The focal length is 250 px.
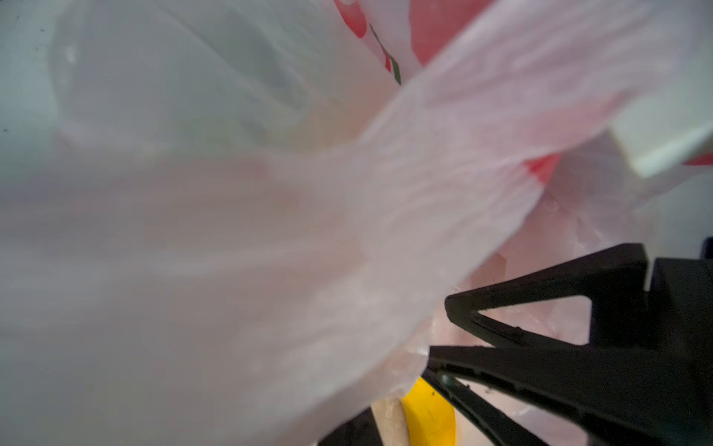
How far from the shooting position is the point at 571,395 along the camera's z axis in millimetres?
64

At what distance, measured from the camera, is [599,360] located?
6.8 cm

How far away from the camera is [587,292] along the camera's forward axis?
9.6 cm

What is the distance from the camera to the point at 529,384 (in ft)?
0.239

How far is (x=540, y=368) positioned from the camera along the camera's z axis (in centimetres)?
7.4

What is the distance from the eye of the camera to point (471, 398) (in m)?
0.106

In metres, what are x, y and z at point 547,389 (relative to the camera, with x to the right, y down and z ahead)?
(0.055, 0.039, 0.069)

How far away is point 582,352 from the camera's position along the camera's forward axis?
72mm

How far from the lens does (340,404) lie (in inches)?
3.07

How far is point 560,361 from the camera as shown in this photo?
0.239 feet
